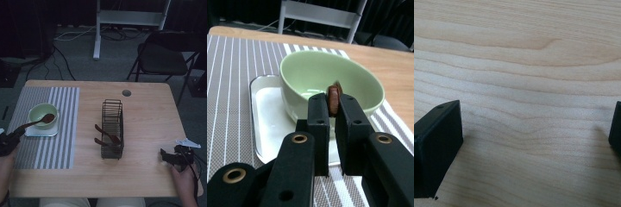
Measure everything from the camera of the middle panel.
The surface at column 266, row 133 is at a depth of 21.2 cm.
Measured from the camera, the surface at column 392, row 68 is 45.6 cm away.
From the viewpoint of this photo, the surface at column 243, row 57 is 32.8 cm away.
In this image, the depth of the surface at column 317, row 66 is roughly 26.2 cm.
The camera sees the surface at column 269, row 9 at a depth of 189.7 cm.
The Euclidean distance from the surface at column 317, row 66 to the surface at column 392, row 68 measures 27.5 cm.
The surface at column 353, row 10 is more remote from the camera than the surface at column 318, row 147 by 191.5 cm.
